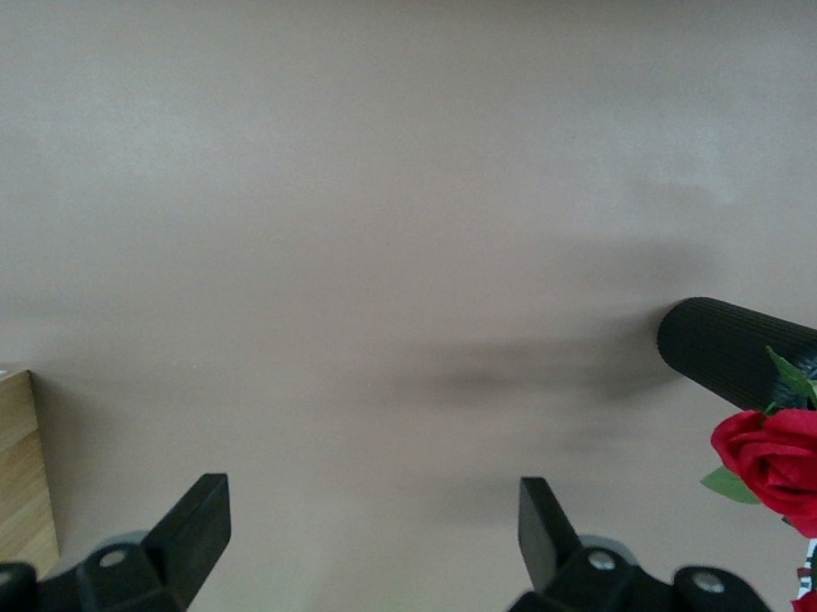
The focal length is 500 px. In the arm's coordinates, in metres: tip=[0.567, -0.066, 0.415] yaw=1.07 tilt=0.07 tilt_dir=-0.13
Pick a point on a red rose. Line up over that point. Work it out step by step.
Red rose: at (774, 459)
Spot straight below the gripper: (390, 296)
Offset right in the picture ~ 0.230 m
Offset up in the picture ~ -0.055 m
Picture right, in the arm's axes = (cos(yaw), sin(yaw)) = (cos(1.07), sin(1.07)) = (0.480, 0.877)
Picture up, in the arm's axes = (-sin(yaw), cos(yaw)) = (-0.877, 0.480)
Move = offset right * picture right + offset up * picture up = 0.230 * (0.480, 0.877) + (-0.055) * (-0.877, 0.480) = (0.159, 0.175) m
Target = tip + move = (0.567, -0.066) + (0.159, 0.175) = (0.726, 0.109) m
Distance to move = sqrt(0.159**2 + 0.175**2) = 0.236 m
Already lined up (within 0.02 m)? 0.236 >= 0.02, so no
